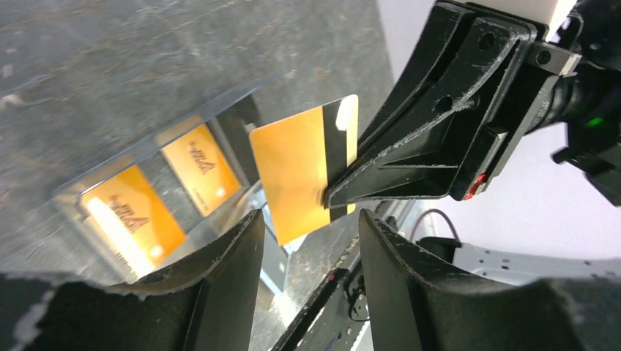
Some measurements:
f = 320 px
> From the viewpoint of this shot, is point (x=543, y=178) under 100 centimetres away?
Yes.
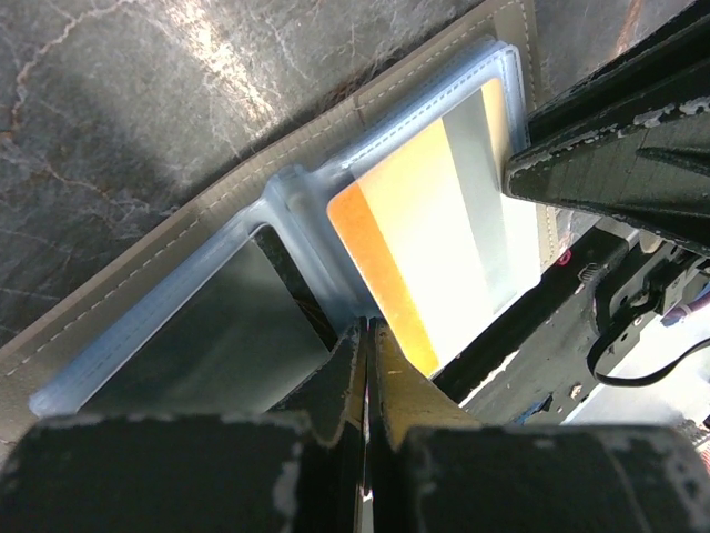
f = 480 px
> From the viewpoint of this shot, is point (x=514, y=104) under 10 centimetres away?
No.
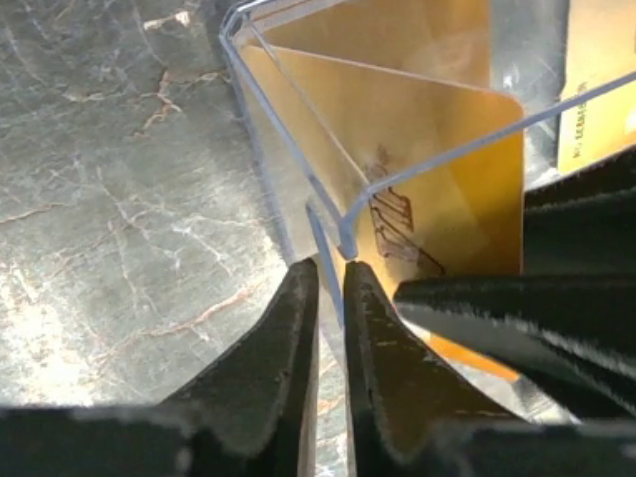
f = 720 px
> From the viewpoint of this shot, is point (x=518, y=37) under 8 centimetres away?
No.
